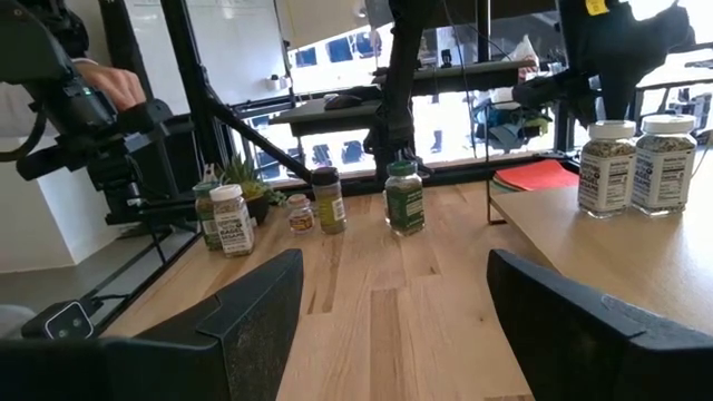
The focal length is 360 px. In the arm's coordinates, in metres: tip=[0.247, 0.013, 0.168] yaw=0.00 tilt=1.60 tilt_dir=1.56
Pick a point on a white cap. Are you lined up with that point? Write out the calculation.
White cap: pixel (664, 124)
Going straight down, the gripper lands: below the image
Offset right in the image ≈ 0.311 m
Offset up in the image ≈ 0.292 m
Image right, in the arm's axes = (cos(yaw), sin(yaw)) = (cos(0.00), sin(0.00)) = (1.000, 0.000)
Image up, in the arm's axes = (-sin(yaw), cos(yaw)) = (0.000, 1.000)
Move = offset right · image right + offset up · image up = 0.311 · (1.000, 0.000) + 0.292 · (0.000, 1.000) = (0.311, 0.292) m
Target = tip + move = (0.247, 0.013) + (0.311, 0.292) = (0.558, 0.305) m
Distance to move = √(0.311² + 0.292²) = 0.427 m
Lined up (within 0.02 m)? 0.427 ≥ 0.02, so no
